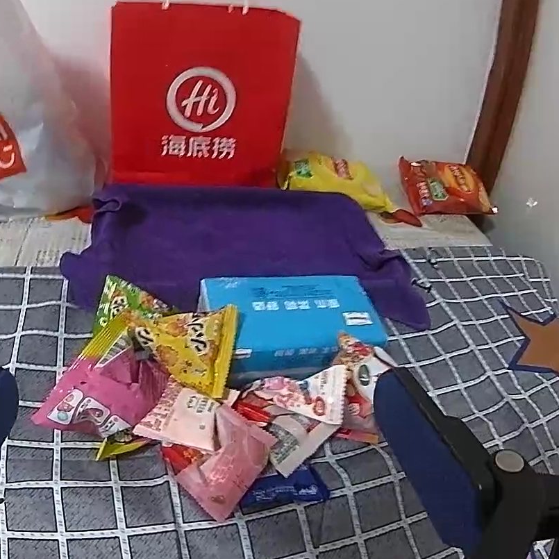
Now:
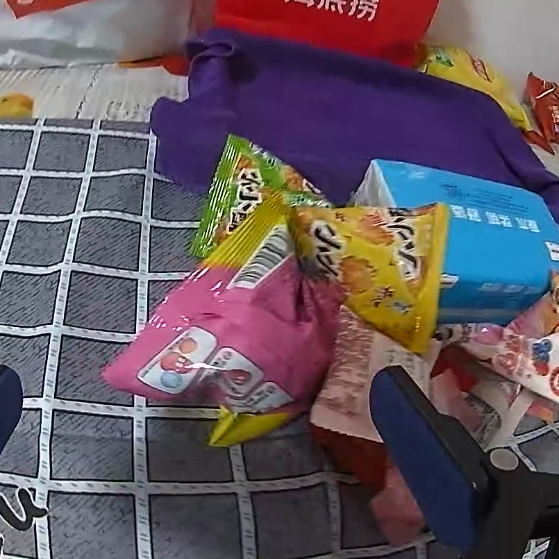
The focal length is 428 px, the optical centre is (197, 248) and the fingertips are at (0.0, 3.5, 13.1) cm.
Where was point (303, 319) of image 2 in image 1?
[135, 382]
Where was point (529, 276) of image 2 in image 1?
[321, 340]
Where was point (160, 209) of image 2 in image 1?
[71, 326]
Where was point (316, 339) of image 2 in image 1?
[143, 392]
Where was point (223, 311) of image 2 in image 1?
[87, 380]
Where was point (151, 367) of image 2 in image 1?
[53, 411]
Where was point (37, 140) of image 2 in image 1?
out of view
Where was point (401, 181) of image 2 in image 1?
[217, 291]
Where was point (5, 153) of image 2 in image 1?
out of view
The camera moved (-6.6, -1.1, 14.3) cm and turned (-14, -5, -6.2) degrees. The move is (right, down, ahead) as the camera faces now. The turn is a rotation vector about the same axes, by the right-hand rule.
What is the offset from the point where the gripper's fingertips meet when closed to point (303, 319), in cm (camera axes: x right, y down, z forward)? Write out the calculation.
Same point in image 1: (135, 382)
Lens distortion: small
Corrected for the turn = (135, 382) rotated by (14, 5, 6.2) degrees = (167, 268)
Parallax in x = 167 − 303 = -136 px
Pixels from centre = 167 − 197 = -30 px
Depth = (focal length × move right − pixels from centre × move ahead) / parallax = (428 × (-6.6) − (-30) × 14.3) / (-136) = (-2824.8 − (-429)) / (-136) = -2395.8 / (-136) = 17.6 cm
Right of the camera ≈ 4.5 cm
Down from the camera ≈ 3.0 cm
Offset = (right, down, depth) − fingertips = (4.5, 3.0, 17.6) − (0.0, 3.5, 13.1) = (4.5, -0.5, 4.5) cm
Would closing now pinch that exact spot? no
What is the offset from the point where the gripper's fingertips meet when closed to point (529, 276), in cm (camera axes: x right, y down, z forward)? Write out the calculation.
Same point in image 1: (321, 340)
Lens distortion: too large to triangulate
Depth ≈ 19.1 cm
Right of the camera ≈ 19.1 cm
Down from the camera ≈ 1.6 cm
Offset = (right, down, depth) − fingertips = (19.1, 1.6, 19.1) − (0.0, 3.5, 13.1) = (19.1, -1.9, 6.0) cm
Would closing now pinch that exact spot? no
